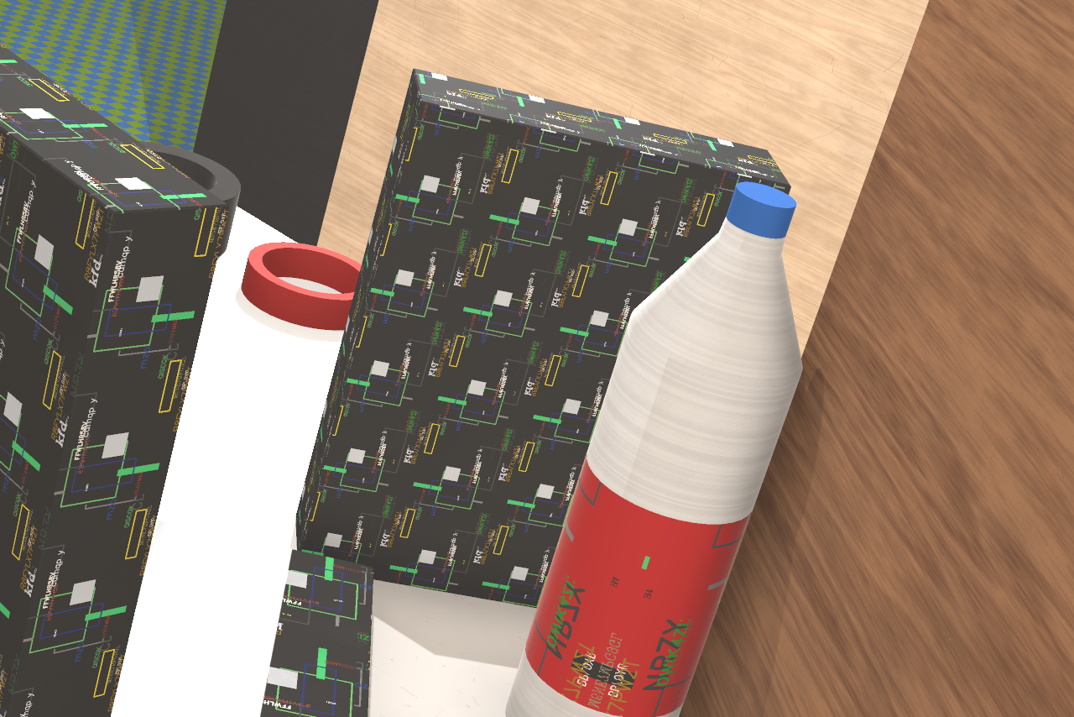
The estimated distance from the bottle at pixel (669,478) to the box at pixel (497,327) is 7 inches.
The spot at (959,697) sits 33 inches from the camera.
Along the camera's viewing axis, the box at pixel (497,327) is 45 inches out.
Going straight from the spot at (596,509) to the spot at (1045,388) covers 12 inches.
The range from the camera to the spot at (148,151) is 34 inches.
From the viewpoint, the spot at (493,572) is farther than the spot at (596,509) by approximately 7 inches.
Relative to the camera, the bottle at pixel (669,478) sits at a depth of 40 inches.
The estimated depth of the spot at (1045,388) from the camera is 32 inches.
